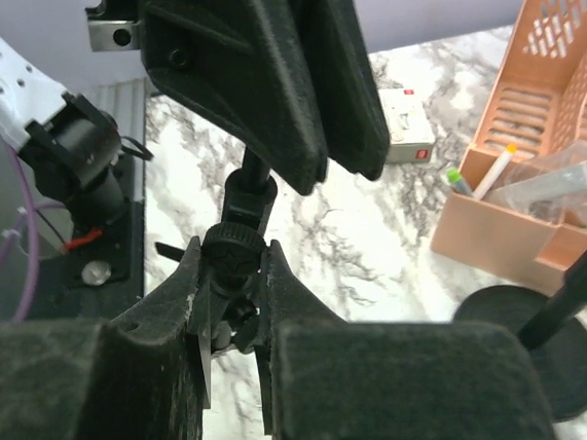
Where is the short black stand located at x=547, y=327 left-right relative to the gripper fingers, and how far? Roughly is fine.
right by 212 mm
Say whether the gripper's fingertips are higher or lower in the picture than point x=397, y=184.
lower
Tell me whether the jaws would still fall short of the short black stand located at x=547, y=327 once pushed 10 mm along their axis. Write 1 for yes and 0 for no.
1
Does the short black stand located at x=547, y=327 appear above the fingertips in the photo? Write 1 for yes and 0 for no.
0
